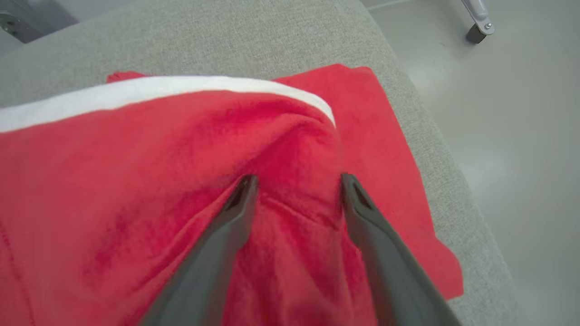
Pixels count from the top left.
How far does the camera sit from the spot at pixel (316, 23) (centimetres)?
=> 20.3 cm
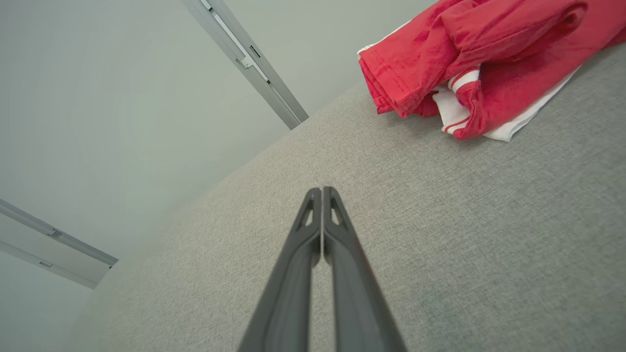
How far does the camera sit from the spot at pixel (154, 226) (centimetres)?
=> 93.9 cm
